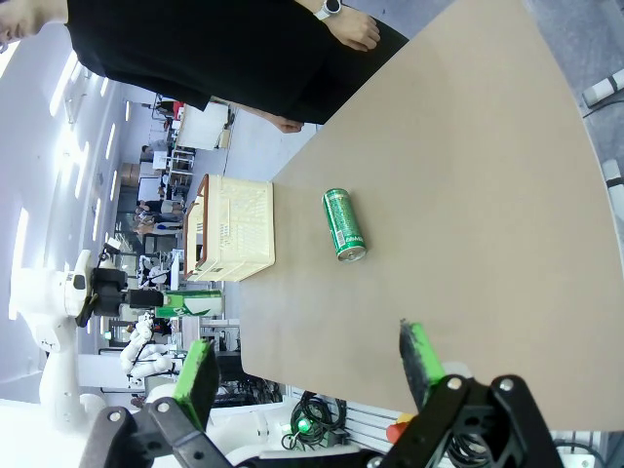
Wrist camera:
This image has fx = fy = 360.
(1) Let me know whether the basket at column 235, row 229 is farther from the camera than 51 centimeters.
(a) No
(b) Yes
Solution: b
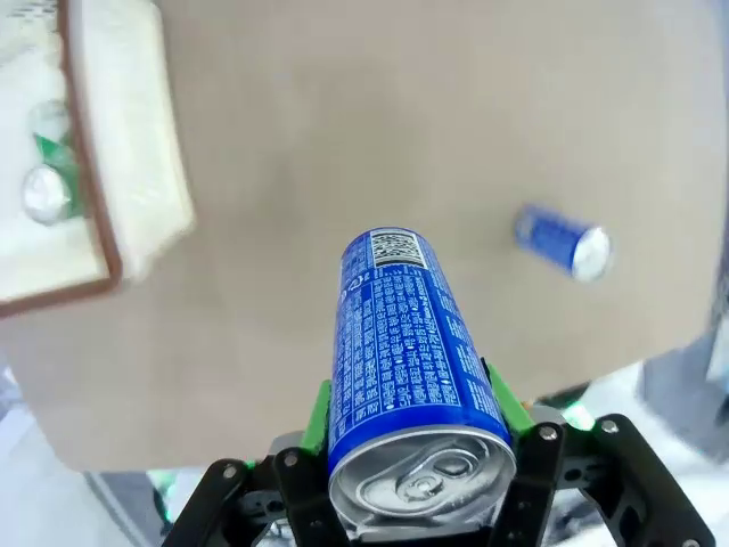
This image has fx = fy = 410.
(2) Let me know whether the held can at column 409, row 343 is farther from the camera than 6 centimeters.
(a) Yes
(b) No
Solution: a
